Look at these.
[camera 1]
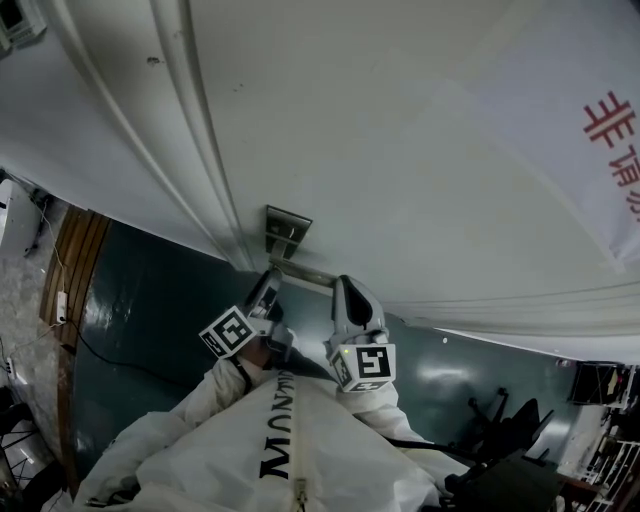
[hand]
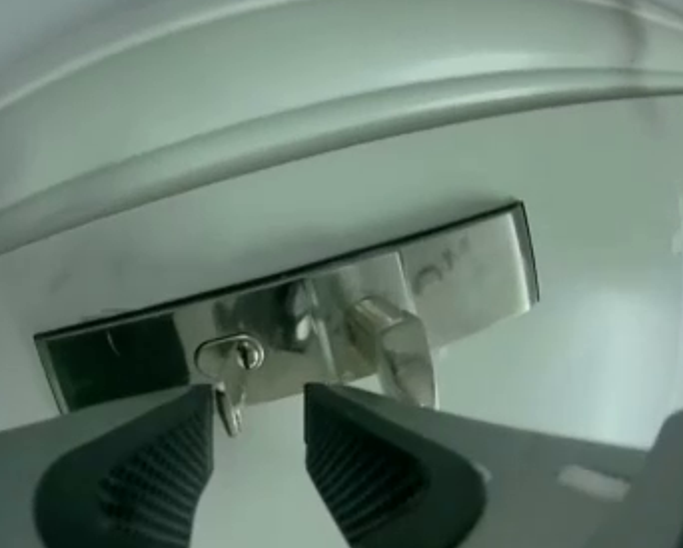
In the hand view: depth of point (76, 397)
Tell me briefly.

5.3 inches from the camera.

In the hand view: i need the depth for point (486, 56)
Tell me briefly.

Its depth is about 6.7 inches.

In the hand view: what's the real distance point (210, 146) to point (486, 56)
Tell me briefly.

That's roughly 7.4 inches.

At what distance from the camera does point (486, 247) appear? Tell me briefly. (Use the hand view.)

The camera is 7.0 inches from point (486, 247).

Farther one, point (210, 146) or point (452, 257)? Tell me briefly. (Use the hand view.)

Point (452, 257) lies farther out.

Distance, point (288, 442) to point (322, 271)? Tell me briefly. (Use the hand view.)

I get 4.2 inches.

